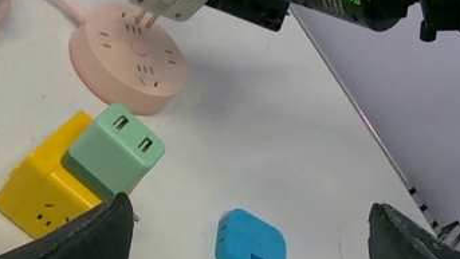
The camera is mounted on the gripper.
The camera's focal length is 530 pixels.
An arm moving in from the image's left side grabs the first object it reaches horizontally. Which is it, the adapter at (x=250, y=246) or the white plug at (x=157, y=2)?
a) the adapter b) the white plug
b
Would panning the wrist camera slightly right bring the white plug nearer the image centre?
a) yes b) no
b
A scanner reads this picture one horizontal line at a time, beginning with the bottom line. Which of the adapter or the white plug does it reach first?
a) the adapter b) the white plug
a
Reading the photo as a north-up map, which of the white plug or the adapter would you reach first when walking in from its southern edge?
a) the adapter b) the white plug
a
